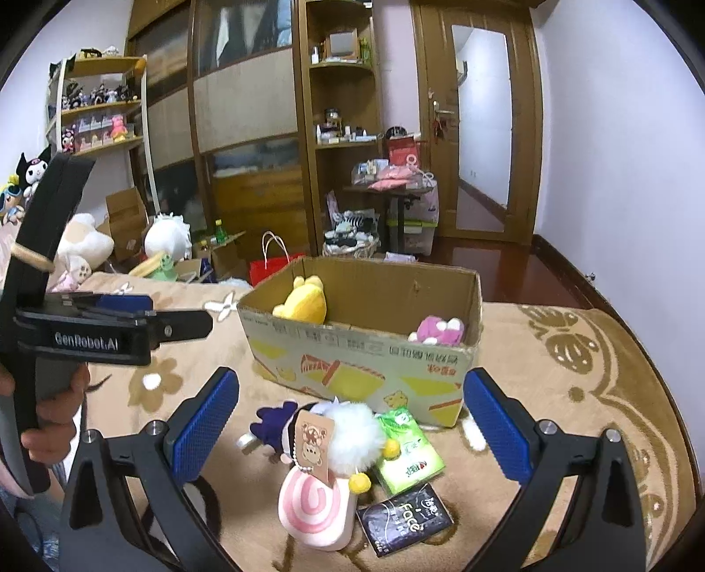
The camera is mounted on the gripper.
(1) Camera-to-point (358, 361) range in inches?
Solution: 9.3
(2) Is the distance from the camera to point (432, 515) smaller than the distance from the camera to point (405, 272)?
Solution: Yes
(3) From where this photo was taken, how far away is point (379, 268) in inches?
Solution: 13.6
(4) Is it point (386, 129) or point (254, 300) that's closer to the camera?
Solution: point (254, 300)
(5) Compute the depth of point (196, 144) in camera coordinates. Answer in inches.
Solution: 47.8
